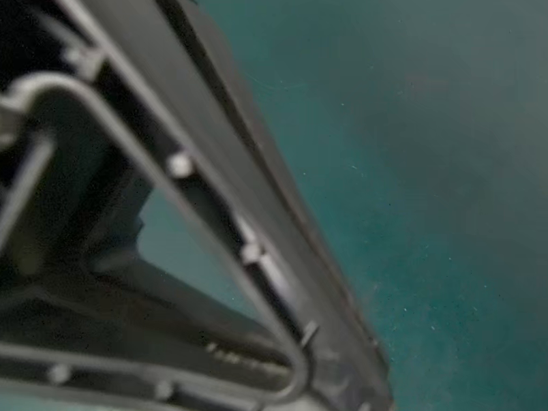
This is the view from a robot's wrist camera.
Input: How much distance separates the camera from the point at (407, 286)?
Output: 317 mm
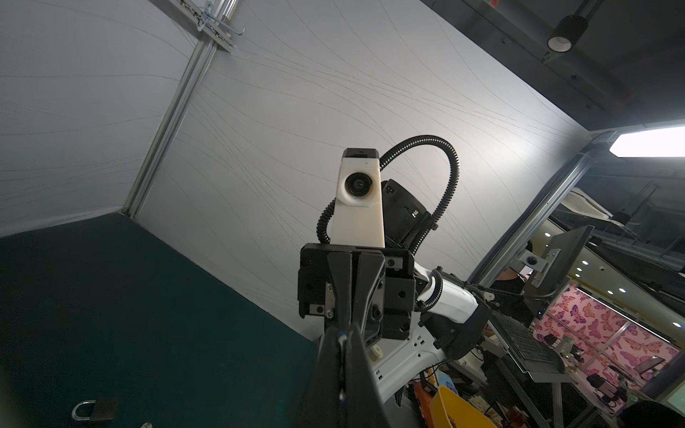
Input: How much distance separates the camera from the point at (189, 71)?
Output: 675 mm
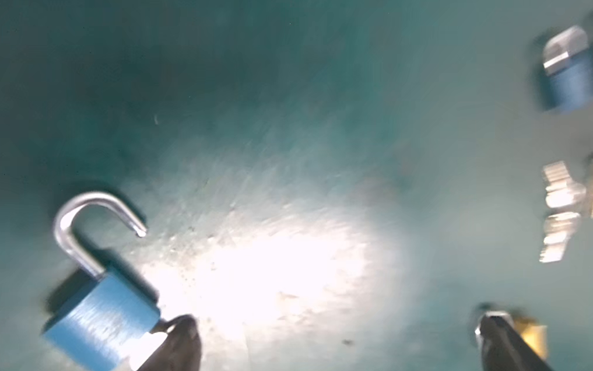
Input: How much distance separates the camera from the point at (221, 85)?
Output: 146 mm
